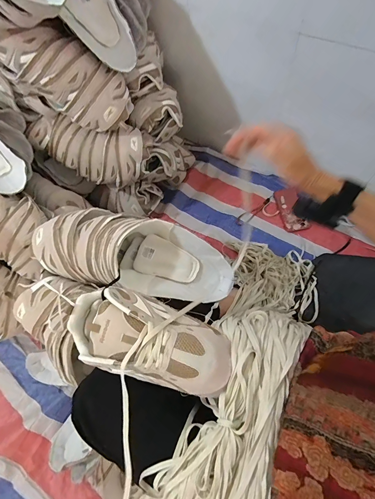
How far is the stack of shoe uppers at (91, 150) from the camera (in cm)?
74.5
